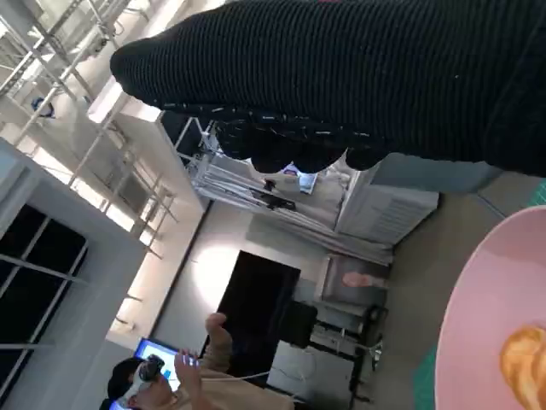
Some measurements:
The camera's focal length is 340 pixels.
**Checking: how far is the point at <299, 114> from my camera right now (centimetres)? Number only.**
8.1

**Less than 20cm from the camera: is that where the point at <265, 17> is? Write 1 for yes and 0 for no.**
1

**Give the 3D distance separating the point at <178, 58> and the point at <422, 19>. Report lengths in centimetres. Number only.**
5.7

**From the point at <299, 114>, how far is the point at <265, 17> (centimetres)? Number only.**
2.4

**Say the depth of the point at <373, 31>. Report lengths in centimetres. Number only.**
7.2

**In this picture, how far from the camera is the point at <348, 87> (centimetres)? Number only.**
7.5

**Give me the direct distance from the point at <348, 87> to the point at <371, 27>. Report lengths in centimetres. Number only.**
1.3

